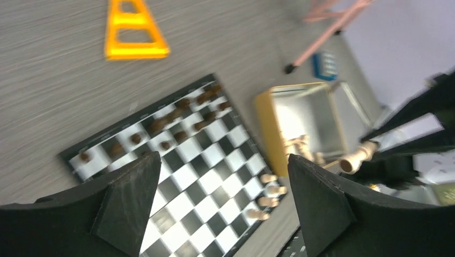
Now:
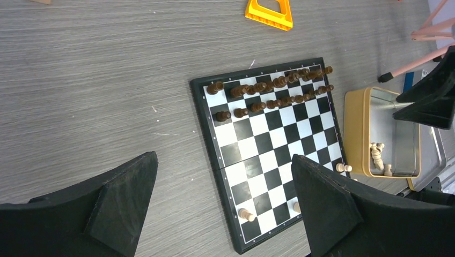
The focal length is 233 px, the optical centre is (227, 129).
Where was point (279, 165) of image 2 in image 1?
[195, 205]
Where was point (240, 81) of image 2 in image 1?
[122, 132]
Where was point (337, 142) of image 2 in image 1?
[256, 154]
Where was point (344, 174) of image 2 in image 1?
[273, 183]
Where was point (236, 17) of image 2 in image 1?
[96, 64]
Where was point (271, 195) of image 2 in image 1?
[193, 240]
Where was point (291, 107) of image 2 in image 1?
[190, 139]
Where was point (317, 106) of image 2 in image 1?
[222, 126]
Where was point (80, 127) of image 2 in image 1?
out of view
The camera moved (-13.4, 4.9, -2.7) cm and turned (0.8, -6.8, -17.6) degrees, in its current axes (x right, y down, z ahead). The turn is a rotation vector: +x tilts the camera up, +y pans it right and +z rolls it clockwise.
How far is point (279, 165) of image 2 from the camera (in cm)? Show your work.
In image 1: (195, 205)
Lens distortion: small
With the camera's turn undone = (195, 205) rotated by (-0.8, 6.8, 17.6) degrees = (201, 198)
Disparity in x = 201 - 279 = -78 px
Pixels from centre = 201 - 227 = -26 px
Depth = (focal length × move right - pixels from centre × move ahead) / disparity = (233 × (-13.4) - (-26) × (-2.7)) / (-78) = (-3122.2 - 70.2) / (-78) = -3192.4 / (-78) = 40.9 cm
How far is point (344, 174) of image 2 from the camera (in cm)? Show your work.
In image 1: (273, 183)
Lens distortion: small
With the camera's turn undone = (273, 183) rotated by (-0.8, 6.8, 17.6) degrees = (282, 204)
Disparity in x = 282 - 344 = -62 px
Pixels from centre = 282 - 227 = 55 px
Depth = (focal length × move right - pixels from centre × move ahead) / disparity = (233 × (-13.4) - 55 × (-2.7)) / (-62) = (-3122.2 - (-148.5)) / (-62) = -2973.7 / (-62) = 48.0 cm
